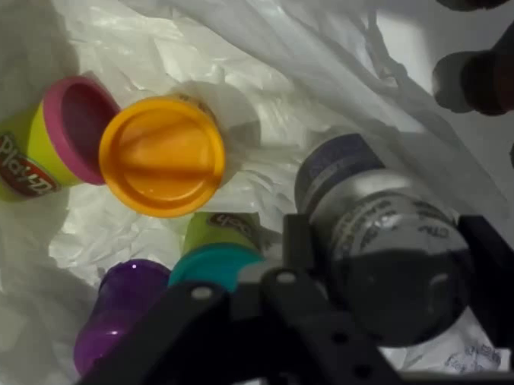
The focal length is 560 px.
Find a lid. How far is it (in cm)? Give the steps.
Location: (162, 146)
Edge pixels: (99, 157), (224, 157)
Apparent span = 224 - 99 = 125 px
Real span ≈ 5.0 cm
Distance from the camera = focal length * real span / apparent span = 560 * 5.0 / 125 = 22.4 cm
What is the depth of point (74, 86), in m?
0.245
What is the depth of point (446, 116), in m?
0.286
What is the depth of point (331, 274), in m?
0.147
